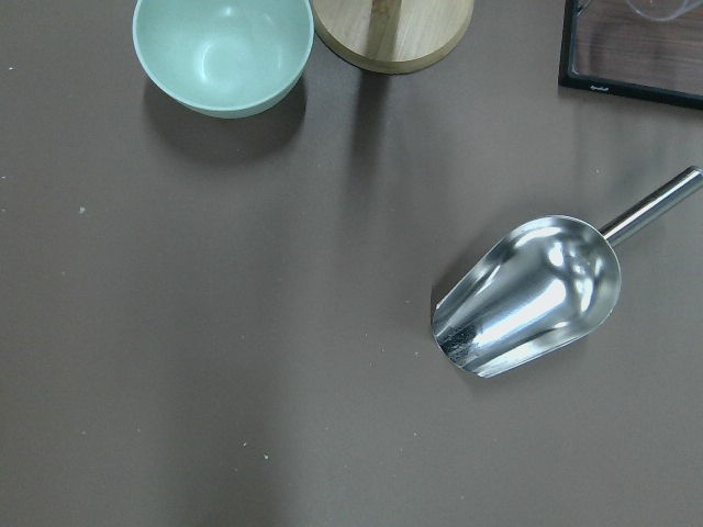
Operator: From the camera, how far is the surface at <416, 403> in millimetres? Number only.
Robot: 408
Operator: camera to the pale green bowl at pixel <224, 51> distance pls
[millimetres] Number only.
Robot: 425
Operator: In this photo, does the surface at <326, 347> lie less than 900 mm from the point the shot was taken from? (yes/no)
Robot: yes
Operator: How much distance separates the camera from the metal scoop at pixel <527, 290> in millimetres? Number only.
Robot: 402
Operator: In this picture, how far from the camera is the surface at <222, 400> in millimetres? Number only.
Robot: 399
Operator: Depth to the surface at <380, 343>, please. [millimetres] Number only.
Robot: 413
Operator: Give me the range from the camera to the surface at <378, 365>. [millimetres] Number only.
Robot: 410
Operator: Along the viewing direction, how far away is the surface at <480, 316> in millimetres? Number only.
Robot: 400
